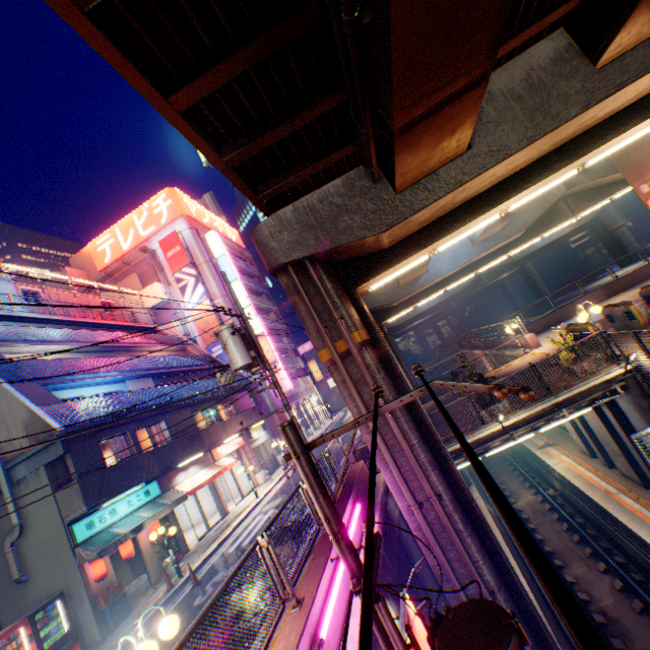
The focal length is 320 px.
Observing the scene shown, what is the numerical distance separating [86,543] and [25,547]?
2542mm

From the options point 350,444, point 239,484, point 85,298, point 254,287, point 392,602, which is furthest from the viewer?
point 254,287

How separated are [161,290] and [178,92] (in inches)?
1286

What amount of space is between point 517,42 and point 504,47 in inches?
15.2

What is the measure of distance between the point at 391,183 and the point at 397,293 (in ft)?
46.7

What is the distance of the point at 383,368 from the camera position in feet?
31.2

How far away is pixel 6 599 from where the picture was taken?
12.6 metres

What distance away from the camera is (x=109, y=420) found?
48.4 feet

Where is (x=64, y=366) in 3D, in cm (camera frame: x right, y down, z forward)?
(-1361, 215, 1698)

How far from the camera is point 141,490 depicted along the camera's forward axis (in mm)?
15461

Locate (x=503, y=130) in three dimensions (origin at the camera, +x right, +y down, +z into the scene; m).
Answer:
(4.54, -4.96, 8.28)

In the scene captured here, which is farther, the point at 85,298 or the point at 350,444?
the point at 85,298

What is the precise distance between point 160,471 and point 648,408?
19960mm

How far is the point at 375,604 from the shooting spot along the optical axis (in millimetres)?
3496

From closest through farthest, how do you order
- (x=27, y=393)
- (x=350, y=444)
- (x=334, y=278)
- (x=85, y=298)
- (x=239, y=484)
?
(x=350, y=444)
(x=334, y=278)
(x=27, y=393)
(x=239, y=484)
(x=85, y=298)

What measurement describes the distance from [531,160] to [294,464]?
23.1 meters

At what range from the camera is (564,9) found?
7402 mm

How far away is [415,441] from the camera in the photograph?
29.1ft

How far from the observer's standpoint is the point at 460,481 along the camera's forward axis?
364 inches

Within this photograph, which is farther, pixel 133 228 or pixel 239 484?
pixel 133 228

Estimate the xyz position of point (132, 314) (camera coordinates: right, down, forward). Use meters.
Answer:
(-17.38, -0.96, 29.34)

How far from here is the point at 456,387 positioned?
375cm

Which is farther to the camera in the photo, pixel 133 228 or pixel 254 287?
pixel 254 287
